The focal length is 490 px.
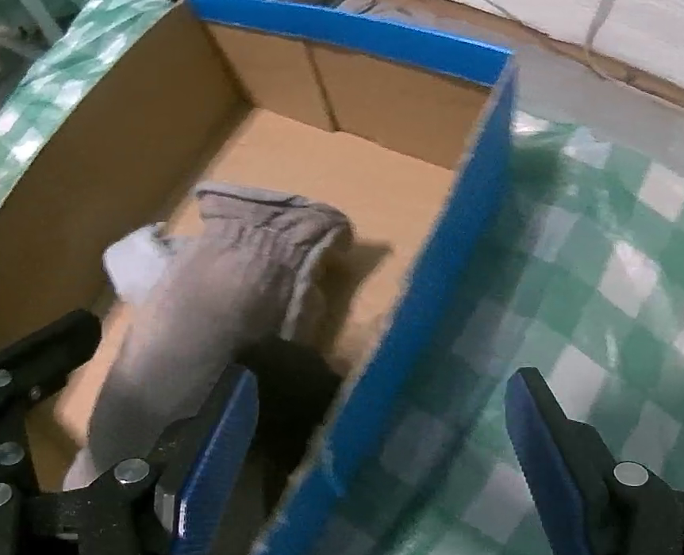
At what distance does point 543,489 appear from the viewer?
85mm

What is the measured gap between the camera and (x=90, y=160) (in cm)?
27.7

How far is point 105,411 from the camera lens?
0.209 meters

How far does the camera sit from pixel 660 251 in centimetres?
24.2

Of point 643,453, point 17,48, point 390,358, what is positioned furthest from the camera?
point 17,48

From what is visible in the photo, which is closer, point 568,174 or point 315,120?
point 568,174

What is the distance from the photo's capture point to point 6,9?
522 mm

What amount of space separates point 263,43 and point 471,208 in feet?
0.574

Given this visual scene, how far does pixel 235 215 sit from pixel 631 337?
0.717 ft

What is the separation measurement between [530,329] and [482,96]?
0.397 feet

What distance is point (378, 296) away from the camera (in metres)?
0.285

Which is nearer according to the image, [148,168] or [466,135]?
[466,135]

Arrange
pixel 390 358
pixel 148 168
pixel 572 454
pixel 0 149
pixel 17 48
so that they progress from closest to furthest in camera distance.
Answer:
pixel 572 454 → pixel 390 358 → pixel 148 168 → pixel 0 149 → pixel 17 48

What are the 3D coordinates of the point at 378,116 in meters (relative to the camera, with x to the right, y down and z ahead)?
(0.022, -0.100, 0.294)

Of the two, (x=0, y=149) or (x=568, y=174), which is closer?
(x=568, y=174)

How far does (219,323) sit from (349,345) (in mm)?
89

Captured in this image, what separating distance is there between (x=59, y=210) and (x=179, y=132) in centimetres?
10.7

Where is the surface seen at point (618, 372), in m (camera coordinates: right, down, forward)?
(0.147, 0.053, 0.229)

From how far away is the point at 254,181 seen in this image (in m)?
0.338

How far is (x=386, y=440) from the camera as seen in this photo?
244 mm

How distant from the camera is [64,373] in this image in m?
0.126

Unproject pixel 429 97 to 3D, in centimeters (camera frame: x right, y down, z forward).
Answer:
(4.6, -9.7, 24.9)

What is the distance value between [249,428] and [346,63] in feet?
0.718
